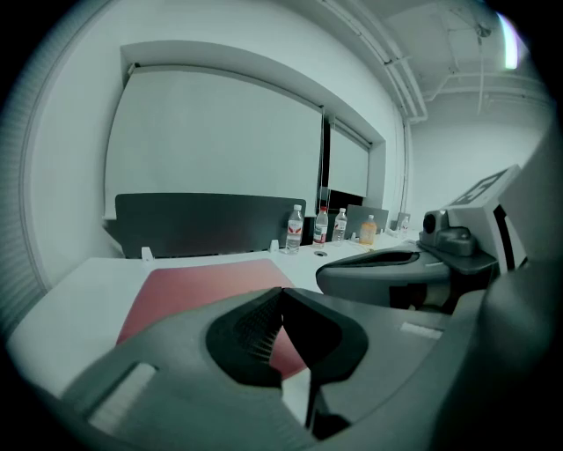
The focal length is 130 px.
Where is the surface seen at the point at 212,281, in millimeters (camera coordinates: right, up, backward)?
(-206, -174, -349)

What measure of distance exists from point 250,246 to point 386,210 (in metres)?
1.332

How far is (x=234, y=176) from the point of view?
646 mm

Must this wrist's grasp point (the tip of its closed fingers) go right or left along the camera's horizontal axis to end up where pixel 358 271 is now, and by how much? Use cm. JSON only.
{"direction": "right", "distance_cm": 4.8}

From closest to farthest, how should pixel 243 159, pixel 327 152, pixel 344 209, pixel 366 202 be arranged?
pixel 243 159, pixel 344 209, pixel 327 152, pixel 366 202

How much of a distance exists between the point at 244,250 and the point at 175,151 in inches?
22.48

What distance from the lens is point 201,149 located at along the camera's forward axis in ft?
1.763

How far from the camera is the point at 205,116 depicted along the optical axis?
1.640ft

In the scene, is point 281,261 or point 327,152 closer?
point 281,261

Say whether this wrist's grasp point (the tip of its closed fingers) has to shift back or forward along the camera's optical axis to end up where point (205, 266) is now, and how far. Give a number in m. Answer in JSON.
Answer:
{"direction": "forward", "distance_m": 0.307}

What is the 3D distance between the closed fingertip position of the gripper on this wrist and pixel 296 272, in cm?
36.9

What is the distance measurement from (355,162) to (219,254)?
55.75 inches

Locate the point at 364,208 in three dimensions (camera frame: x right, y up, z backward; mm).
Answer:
(620, 110, -900)

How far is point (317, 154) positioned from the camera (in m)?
0.871

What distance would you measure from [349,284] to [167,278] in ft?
1.549

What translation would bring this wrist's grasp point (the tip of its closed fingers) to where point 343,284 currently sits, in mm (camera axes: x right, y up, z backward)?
(40, 5, 16)

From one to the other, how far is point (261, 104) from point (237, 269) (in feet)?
2.850

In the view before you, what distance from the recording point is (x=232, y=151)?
61.0 cm

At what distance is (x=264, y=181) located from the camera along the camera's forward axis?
28.73 inches

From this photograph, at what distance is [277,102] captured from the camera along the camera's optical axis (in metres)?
0.652

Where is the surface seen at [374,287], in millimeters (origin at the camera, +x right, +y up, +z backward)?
(65, -45, -77)

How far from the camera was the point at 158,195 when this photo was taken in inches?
13.97

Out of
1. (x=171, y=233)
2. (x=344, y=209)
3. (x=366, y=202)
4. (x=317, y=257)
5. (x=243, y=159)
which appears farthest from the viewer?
(x=366, y=202)

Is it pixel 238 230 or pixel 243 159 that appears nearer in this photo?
pixel 238 230

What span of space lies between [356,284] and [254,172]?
71.7 cm

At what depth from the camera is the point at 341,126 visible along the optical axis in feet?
3.195

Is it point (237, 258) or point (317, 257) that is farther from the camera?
point (317, 257)
